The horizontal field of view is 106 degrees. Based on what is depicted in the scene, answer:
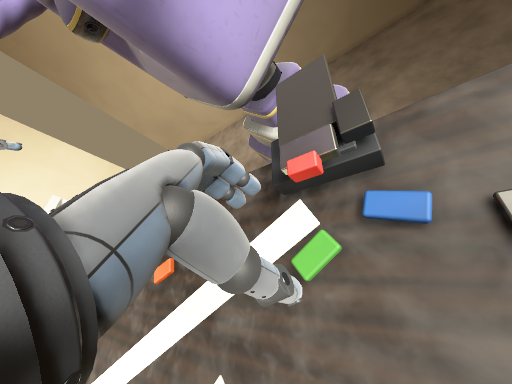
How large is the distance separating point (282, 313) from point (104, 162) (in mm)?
2023

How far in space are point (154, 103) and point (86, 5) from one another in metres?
1.772

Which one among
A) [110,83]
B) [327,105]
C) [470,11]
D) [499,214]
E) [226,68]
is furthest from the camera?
[110,83]

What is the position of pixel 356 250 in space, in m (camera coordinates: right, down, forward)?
(0.105, 0.061, 0.203)

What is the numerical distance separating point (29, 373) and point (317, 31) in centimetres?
171.7

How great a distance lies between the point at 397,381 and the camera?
0.151 metres

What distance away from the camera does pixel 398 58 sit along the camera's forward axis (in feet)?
3.670

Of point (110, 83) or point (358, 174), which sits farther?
point (110, 83)

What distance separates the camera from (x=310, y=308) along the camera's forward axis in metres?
0.208

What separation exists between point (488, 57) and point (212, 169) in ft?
4.569

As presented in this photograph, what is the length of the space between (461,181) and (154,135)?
2448 millimetres

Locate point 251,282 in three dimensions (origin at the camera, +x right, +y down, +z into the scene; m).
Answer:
(-0.002, 0.039, 0.084)

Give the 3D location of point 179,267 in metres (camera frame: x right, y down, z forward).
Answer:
(-0.146, 0.144, 0.372)

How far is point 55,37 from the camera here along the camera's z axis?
1.340 meters

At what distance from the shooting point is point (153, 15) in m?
0.280

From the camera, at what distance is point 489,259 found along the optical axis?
147mm

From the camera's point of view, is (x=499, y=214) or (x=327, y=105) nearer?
(x=499, y=214)

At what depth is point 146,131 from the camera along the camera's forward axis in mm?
2101

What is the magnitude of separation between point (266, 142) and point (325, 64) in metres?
0.488

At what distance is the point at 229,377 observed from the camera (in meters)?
0.232

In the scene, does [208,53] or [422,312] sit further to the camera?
[208,53]

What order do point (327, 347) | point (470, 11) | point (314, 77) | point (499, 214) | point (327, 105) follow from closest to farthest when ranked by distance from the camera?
point (499, 214) → point (327, 347) → point (327, 105) → point (314, 77) → point (470, 11)

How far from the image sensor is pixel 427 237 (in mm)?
173
